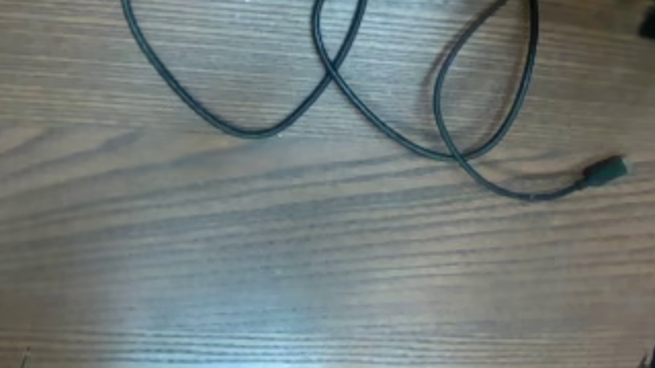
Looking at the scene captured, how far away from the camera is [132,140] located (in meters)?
0.39

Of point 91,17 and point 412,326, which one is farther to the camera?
point 412,326

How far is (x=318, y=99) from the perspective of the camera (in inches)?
15.36

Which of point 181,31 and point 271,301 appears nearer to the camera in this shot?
point 181,31

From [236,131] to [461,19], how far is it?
14.8 cm

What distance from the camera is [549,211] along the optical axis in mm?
415

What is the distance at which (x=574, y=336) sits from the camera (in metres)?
0.43

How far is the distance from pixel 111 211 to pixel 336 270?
139mm

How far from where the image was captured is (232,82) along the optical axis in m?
0.38

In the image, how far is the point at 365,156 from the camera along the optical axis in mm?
399

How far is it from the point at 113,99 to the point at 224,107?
63 mm

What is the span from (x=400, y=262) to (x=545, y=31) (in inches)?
6.50

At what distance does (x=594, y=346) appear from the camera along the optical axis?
0.43 metres

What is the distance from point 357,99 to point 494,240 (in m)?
0.12

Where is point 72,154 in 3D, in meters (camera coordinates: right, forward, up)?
(-0.147, 0.383, 0.017)

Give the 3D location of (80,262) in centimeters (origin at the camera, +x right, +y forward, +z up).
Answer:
(-14.6, 39.6, -4.6)

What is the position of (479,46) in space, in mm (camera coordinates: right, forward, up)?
(91, 393, 82)

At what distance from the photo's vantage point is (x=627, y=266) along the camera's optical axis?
0.43 metres

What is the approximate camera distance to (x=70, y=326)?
1.320 feet

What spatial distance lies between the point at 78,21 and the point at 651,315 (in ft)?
1.31
